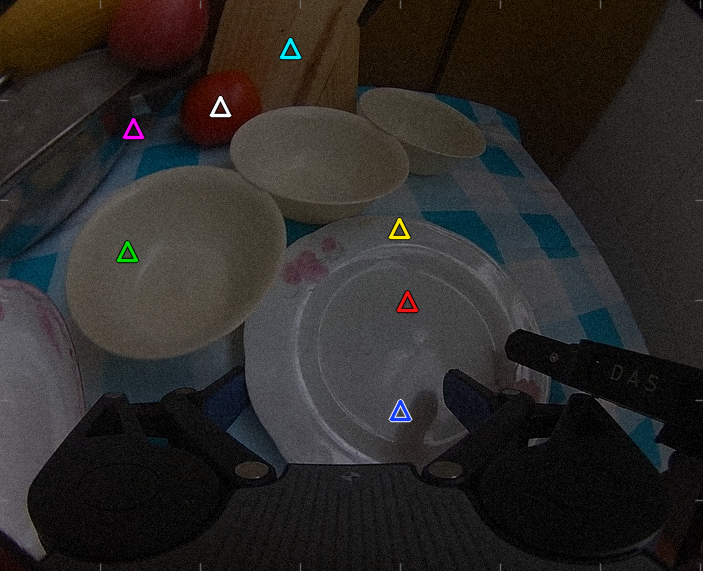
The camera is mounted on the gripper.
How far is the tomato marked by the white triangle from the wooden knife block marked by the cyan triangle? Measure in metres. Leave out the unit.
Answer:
0.080
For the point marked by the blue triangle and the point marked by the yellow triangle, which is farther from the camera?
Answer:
point marked by the yellow triangle
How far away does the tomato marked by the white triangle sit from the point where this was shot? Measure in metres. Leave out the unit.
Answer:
0.204
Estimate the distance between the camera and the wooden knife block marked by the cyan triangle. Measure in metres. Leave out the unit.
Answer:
0.214
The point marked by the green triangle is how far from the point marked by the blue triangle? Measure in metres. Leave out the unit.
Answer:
0.170
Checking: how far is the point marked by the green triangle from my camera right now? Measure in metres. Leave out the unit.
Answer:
0.152
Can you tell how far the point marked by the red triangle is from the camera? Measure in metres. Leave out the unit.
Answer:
0.189
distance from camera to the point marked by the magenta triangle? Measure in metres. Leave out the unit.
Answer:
0.241
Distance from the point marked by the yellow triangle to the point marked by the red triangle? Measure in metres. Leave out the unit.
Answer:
0.049
